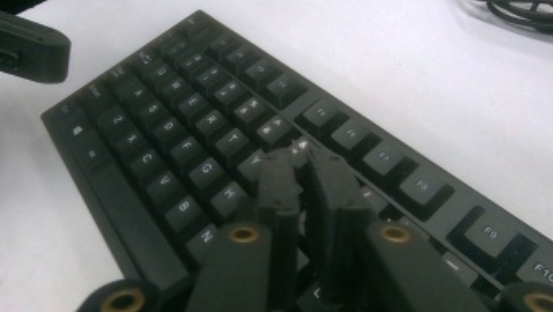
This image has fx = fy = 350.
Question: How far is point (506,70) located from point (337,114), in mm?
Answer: 106

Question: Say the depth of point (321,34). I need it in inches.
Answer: 9.5

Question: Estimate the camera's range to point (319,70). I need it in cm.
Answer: 22.1

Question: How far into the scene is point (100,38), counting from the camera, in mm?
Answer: 284

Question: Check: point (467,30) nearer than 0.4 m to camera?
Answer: yep

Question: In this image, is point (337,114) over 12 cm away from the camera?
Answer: yep

